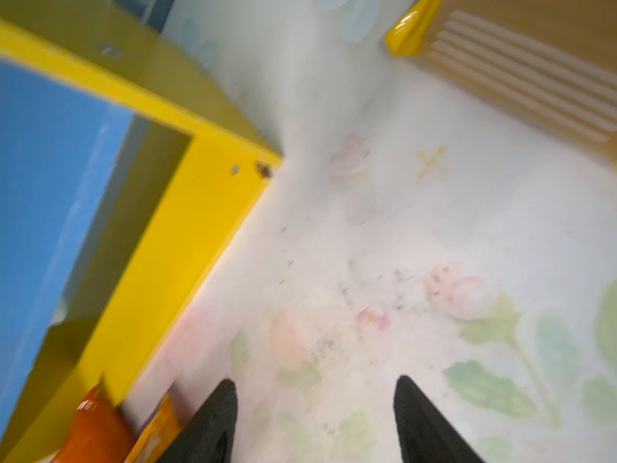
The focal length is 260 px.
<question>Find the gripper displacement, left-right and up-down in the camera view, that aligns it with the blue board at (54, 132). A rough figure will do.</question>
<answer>That's 0.17 metres to the left and 0.07 metres up.</answer>
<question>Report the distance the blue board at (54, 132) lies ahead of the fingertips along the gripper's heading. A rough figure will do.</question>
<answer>0.13 metres or so.</answer>
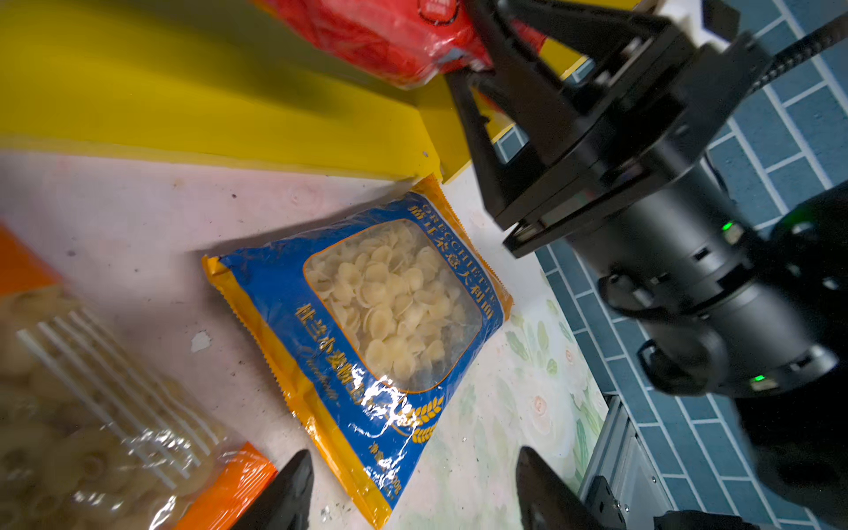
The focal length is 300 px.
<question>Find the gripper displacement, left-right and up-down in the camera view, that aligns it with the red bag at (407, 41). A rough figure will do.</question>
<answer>That's 0.00 metres to the left and 0.12 metres up.</answer>
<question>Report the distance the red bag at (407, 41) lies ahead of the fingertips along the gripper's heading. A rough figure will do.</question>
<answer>0.09 metres or so.</answer>
